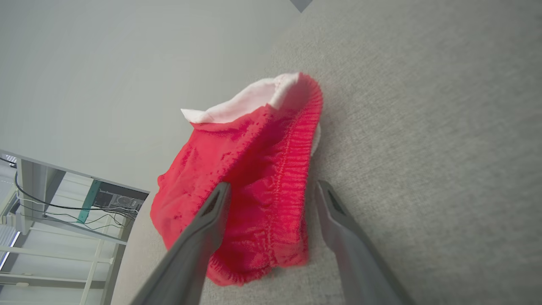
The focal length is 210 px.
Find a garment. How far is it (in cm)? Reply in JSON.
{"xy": [245, 149], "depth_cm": 11.1}
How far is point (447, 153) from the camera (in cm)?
6.6
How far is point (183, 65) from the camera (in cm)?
54.7
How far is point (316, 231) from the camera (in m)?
0.101
